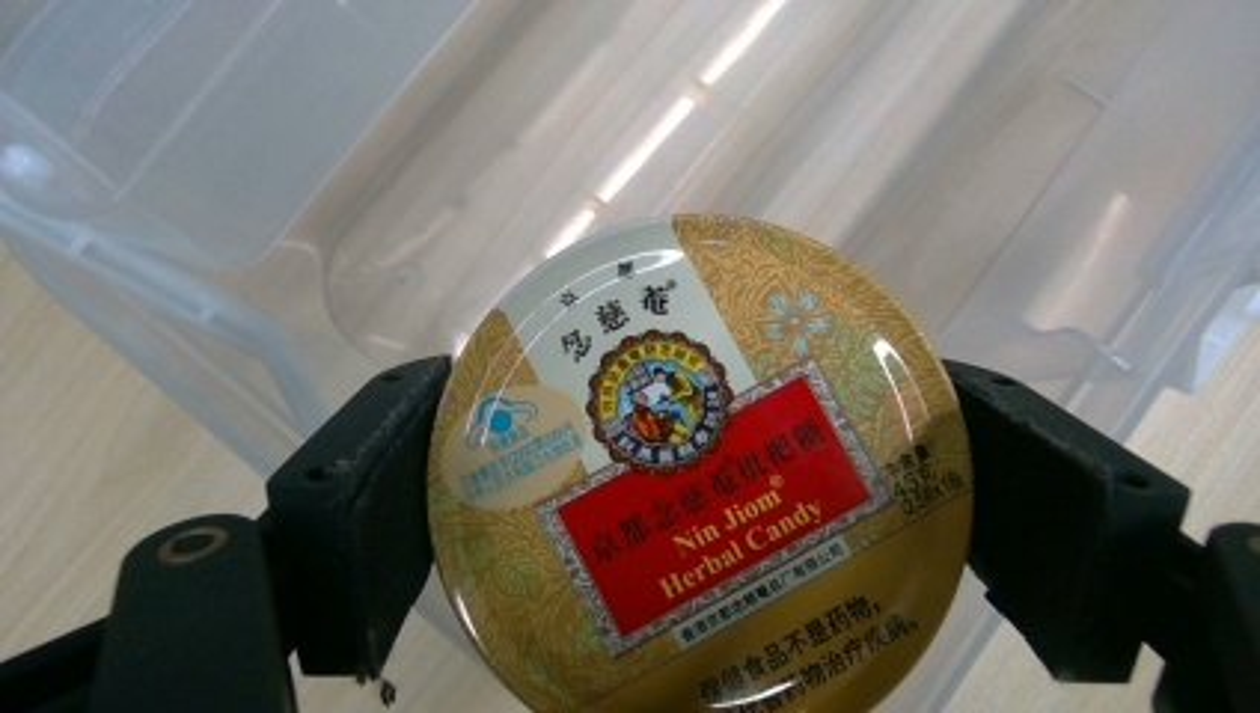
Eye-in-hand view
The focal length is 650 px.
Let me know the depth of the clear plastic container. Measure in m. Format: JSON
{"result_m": 0.217}
